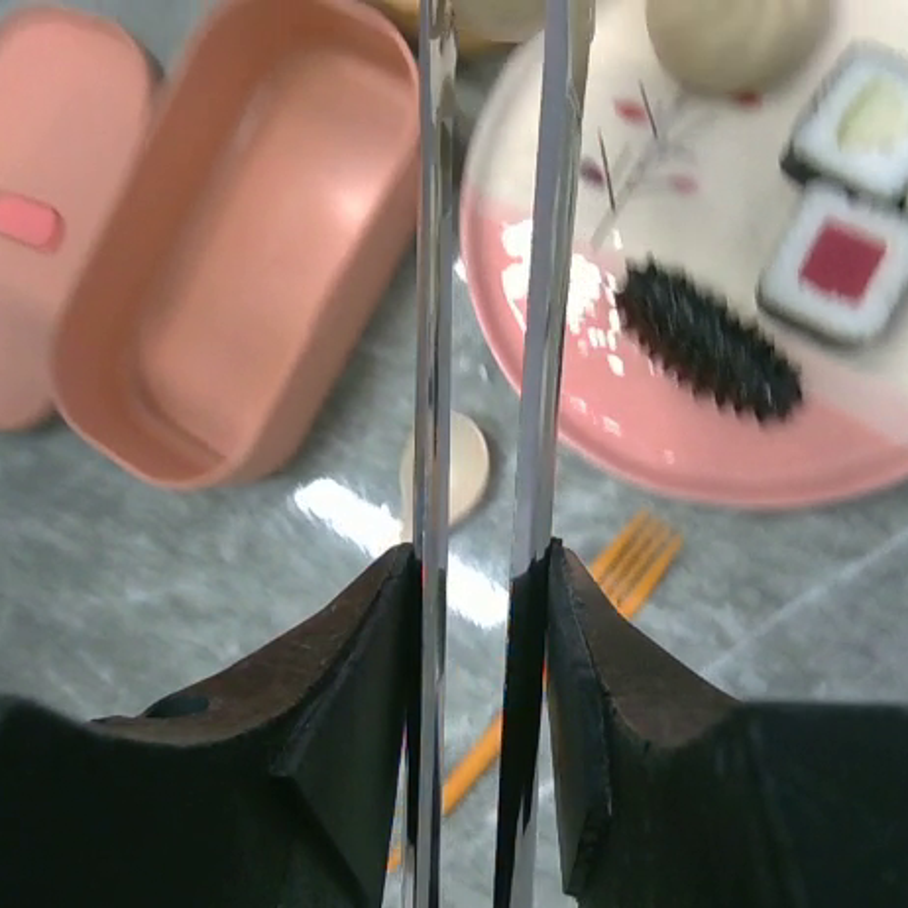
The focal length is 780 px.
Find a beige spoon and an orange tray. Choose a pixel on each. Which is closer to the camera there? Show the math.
Beige spoon: pixel (472, 460), depth ≈ 29.3 cm
Orange tray: pixel (262, 227), depth ≈ 32.3 cm
Comparison: 29.3 < 32.3
Answer: beige spoon
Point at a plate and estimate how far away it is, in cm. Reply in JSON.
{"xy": [684, 187], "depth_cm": 27.8}
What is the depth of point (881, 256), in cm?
23.8
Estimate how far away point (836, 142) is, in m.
0.244
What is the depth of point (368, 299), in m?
0.295
